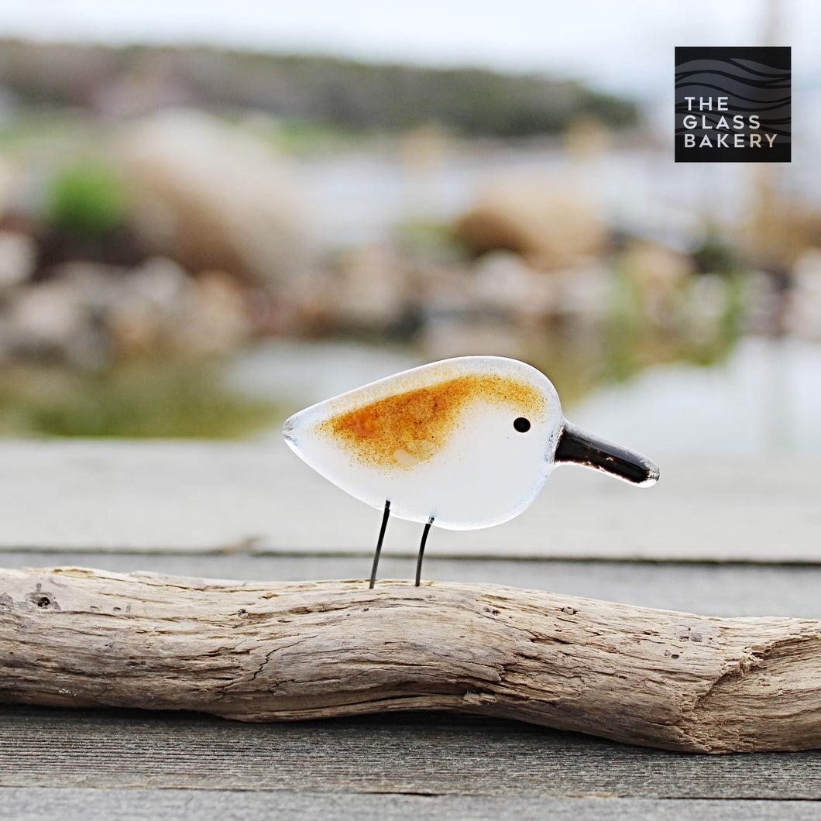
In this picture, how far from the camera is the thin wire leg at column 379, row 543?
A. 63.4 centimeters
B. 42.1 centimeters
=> B
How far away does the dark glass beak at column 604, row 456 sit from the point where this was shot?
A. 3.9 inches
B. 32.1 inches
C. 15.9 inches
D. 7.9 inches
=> C
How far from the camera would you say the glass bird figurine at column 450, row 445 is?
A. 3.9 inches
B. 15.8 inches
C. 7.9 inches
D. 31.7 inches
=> B
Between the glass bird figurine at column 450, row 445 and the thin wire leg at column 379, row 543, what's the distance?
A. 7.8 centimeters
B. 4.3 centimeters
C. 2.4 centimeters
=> B
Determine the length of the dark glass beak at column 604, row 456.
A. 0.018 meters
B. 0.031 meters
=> B
